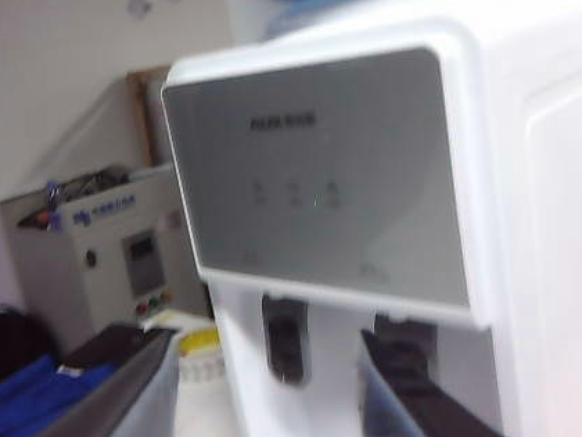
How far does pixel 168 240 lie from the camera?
2.03 m

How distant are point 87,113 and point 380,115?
2078 millimetres

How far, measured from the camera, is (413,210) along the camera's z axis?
361 millimetres

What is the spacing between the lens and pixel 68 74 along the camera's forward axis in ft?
7.17

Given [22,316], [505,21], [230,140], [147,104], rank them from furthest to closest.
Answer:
[147,104] → [22,316] → [230,140] → [505,21]

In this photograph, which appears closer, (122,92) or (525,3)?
(525,3)

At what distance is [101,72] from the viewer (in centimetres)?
227.5

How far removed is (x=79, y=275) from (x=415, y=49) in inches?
64.67

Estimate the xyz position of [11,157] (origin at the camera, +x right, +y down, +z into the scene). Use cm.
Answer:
(-94.0, -20.5, 207.1)

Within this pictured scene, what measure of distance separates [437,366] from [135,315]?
1.65 metres

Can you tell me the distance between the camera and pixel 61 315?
6.396 ft

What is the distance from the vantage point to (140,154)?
2.41m

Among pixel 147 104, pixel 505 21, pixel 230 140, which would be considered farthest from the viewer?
pixel 147 104

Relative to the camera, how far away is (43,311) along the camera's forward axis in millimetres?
2031

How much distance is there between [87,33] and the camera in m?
2.23

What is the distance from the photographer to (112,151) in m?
2.33

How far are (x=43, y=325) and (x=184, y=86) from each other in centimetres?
181.8

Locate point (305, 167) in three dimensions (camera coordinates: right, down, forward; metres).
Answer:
(0.009, -0.032, 0.396)

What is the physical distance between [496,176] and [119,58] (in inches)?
86.53

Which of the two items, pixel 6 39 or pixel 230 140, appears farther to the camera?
pixel 6 39

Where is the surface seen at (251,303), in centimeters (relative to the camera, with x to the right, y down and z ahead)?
(-3.2, 6.8, 51.1)

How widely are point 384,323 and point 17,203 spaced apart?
1886mm

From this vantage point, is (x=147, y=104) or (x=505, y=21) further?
(x=147, y=104)
